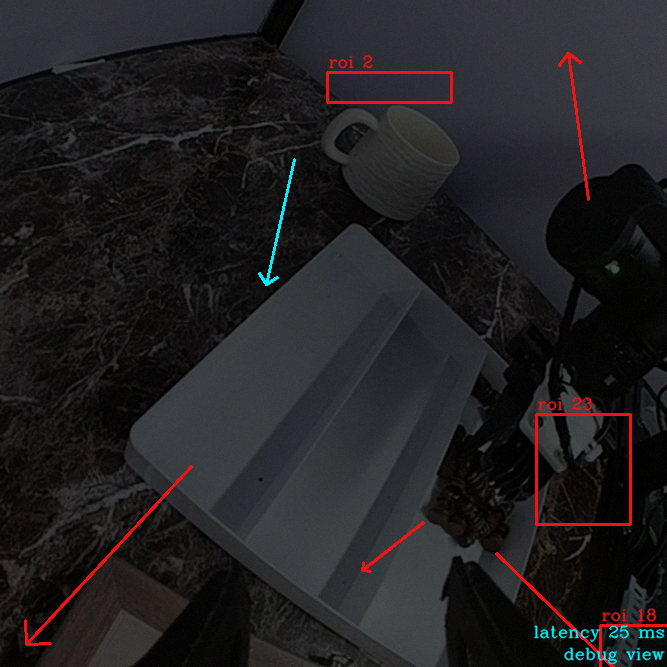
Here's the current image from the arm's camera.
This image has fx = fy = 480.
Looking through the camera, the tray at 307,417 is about 32cm away.
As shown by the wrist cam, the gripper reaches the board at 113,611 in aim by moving down.
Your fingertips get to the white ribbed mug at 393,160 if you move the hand 5cm to the right, 6cm up and 40cm forward.
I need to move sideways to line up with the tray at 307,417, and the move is 2cm to the left.
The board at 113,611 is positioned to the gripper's left.
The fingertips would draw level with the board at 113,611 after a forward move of 5cm.
